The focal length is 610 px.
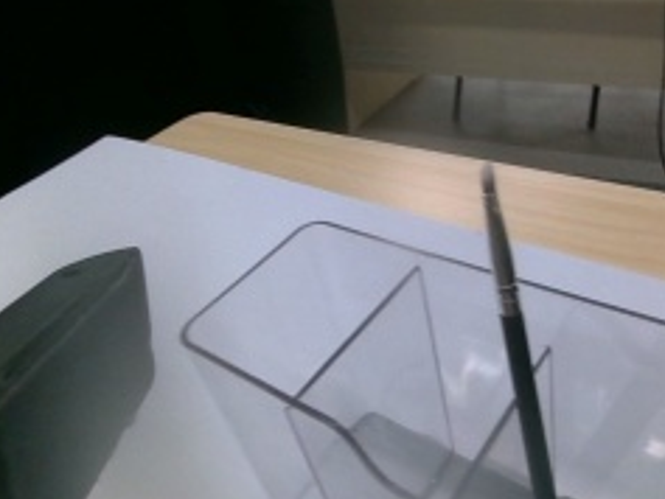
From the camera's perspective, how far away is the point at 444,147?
185.3 centimetres

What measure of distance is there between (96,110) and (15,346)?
968 mm

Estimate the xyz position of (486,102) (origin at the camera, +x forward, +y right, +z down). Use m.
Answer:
(2.017, 0.525, -0.499)

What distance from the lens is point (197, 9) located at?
3.504 feet

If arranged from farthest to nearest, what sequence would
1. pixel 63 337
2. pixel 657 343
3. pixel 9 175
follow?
pixel 9 175 → pixel 657 343 → pixel 63 337

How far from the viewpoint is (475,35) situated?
1458 millimetres

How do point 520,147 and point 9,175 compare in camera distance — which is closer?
point 9,175

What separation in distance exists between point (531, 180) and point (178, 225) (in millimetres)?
241

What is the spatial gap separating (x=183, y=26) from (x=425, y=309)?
3.253ft

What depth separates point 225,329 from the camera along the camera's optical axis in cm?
18.5

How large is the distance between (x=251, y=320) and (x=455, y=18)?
1.437m

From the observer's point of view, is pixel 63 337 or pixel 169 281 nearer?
pixel 63 337

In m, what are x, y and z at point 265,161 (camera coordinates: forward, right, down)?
(0.515, -0.055, -0.074)

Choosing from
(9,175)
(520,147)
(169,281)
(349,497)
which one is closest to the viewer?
(349,497)

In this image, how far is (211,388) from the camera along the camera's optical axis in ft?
0.590

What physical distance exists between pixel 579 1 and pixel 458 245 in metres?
1.163

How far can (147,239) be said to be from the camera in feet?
1.359

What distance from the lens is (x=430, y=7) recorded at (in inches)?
58.20

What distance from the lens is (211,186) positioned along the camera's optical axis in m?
0.450

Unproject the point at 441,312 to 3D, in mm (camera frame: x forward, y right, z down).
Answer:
(184, 34, 19)

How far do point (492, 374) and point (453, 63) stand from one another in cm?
148.1

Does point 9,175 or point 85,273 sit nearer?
point 85,273

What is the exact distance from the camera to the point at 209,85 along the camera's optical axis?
1122 millimetres
